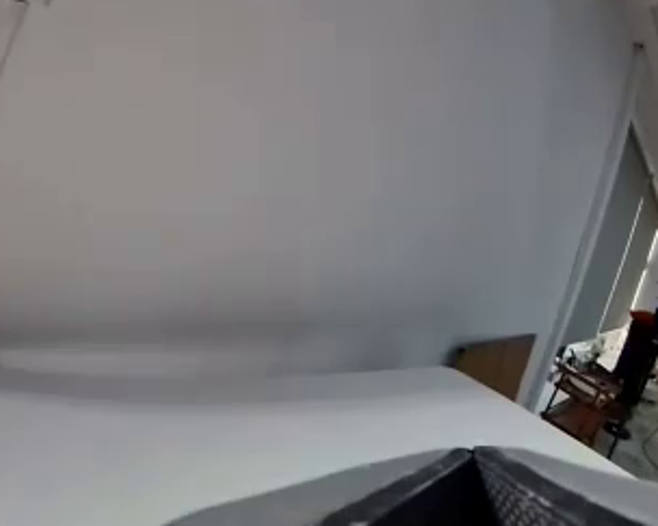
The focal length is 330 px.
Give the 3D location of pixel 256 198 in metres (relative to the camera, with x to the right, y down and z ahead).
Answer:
(-0.122, -0.106, 0.576)

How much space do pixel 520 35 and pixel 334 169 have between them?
0.677 meters

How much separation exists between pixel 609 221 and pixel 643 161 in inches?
34.50

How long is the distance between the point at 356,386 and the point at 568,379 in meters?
1.623

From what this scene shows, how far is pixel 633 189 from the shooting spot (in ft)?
6.262

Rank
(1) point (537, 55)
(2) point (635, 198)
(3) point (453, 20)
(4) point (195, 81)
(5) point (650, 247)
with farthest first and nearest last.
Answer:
(5) point (650, 247) > (2) point (635, 198) > (1) point (537, 55) > (3) point (453, 20) > (4) point (195, 81)

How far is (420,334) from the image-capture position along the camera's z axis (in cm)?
84.9

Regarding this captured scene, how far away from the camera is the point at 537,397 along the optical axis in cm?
141.7

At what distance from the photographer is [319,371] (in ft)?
2.336

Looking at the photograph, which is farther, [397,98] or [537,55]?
[537,55]

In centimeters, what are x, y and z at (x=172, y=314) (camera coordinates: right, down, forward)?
(-25.7, 7.8, 55.3)

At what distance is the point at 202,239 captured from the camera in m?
0.554

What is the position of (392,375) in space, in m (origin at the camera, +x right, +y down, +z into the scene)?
(0.115, 0.223, 0.620)

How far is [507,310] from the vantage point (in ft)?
3.462

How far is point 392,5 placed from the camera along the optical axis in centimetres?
56.3

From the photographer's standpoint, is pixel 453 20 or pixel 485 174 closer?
pixel 453 20

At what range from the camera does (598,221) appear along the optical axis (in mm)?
1239

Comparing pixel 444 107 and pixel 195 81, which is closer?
pixel 195 81

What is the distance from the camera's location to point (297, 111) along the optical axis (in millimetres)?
565

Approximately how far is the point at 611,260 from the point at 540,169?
202.5 centimetres

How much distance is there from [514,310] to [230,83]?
1120mm

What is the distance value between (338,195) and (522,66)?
0.677 m

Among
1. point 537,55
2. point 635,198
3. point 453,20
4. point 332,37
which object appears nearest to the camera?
point 332,37
